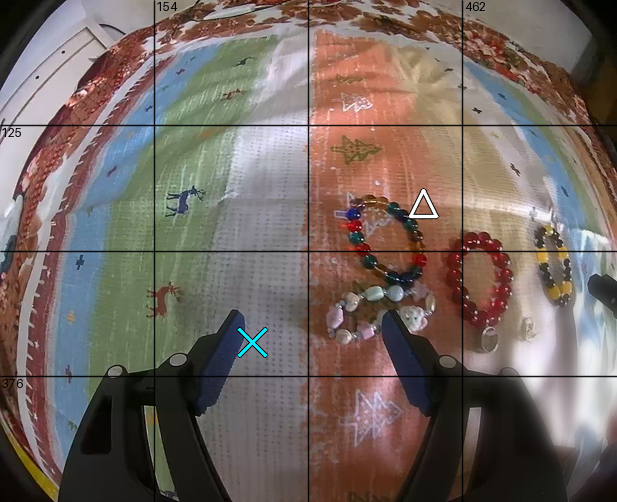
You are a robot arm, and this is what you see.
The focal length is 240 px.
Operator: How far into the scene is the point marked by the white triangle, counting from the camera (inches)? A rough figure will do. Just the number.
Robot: 7
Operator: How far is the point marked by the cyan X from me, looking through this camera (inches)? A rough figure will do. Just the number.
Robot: 5
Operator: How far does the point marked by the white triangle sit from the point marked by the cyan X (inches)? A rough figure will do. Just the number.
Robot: 6
